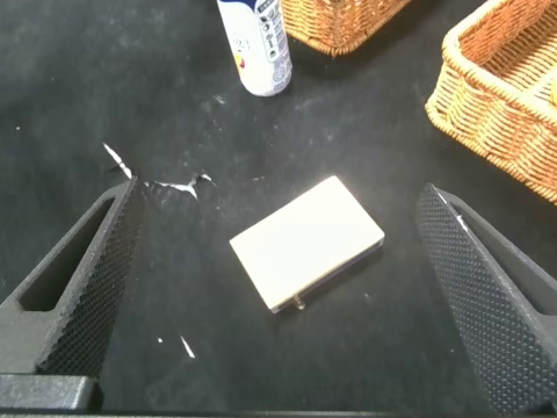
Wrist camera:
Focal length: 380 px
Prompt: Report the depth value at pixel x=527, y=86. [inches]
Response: Roughly 12.6 in from the viewpoint.

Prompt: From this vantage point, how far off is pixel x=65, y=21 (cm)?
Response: Looks like 48.3 cm.

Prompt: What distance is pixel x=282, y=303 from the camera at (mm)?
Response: Approximately 263 mm.

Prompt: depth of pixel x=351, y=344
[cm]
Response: 25.8 cm from the camera.

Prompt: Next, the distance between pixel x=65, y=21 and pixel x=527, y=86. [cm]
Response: roughly 53.4 cm

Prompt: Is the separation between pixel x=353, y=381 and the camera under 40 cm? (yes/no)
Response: yes

